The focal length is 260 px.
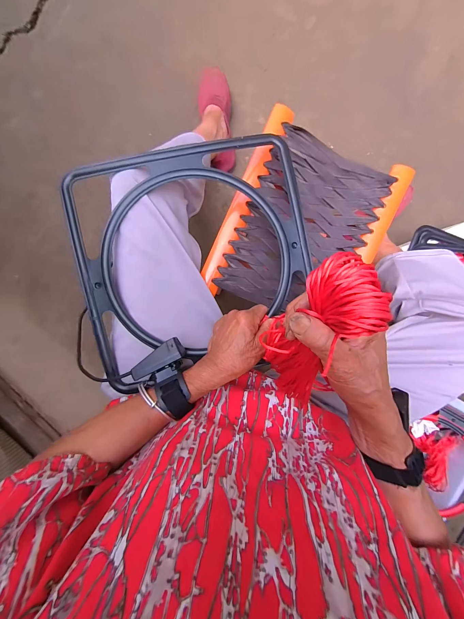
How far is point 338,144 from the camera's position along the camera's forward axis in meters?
0.746

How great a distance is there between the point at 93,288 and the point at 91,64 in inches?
30.11

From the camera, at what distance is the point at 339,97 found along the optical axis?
2.404ft

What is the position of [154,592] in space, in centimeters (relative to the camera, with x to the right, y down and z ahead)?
(-4.4, 15.9, 14.4)

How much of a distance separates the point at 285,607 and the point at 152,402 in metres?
0.206

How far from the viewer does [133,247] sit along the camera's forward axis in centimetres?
37.1

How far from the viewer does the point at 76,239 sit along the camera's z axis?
13.98 inches

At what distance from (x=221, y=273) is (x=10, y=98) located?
2.706 feet

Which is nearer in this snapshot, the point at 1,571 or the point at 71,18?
the point at 1,571

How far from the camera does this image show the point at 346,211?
0.434m

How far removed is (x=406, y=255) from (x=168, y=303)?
1.625 feet

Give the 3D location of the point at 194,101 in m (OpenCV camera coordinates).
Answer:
(-0.109, -0.602, 0.743)

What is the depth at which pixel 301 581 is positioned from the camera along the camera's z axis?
0.526 ft

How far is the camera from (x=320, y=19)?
2.307 ft

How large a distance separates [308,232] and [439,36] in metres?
0.874

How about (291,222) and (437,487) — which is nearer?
(291,222)

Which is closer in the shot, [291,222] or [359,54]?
[291,222]

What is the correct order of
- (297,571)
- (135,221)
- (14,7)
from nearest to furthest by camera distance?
(297,571)
(135,221)
(14,7)

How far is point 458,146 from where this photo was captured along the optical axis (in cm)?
76.7

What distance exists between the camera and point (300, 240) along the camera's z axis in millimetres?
377

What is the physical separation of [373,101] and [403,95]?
9.3 centimetres

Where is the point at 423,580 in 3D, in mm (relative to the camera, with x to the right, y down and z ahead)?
(130, 184, 175)

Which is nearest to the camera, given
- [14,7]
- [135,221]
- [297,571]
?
[297,571]
